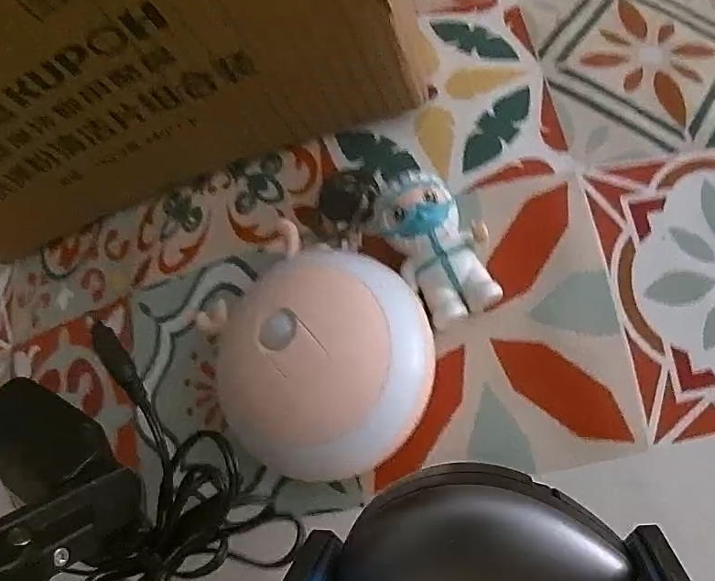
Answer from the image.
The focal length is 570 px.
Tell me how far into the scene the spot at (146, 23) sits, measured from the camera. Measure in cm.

Around 15.0 cm.

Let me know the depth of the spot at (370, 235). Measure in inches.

That's 8.0 in.

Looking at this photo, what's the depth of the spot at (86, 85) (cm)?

That's 16.8 cm.

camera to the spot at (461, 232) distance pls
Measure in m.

Depth: 0.192 m.

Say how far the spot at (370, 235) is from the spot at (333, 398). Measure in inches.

roughly 2.8 in

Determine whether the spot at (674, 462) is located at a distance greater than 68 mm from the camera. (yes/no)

yes

